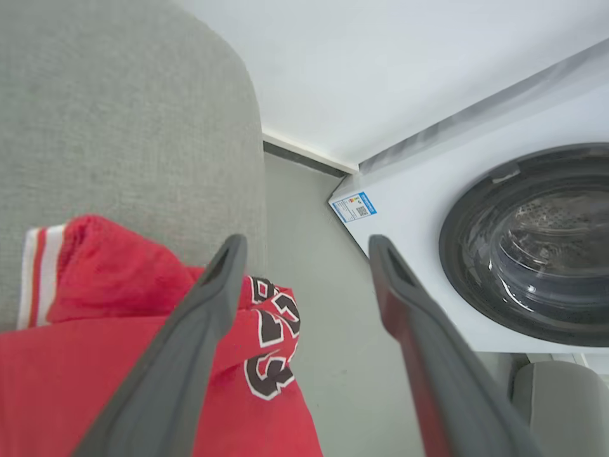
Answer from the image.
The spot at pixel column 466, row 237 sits 24 in from the camera.
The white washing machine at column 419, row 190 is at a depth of 24 in.
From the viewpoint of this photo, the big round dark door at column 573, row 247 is 22 in away.
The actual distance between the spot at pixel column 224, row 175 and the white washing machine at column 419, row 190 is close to 18 in.
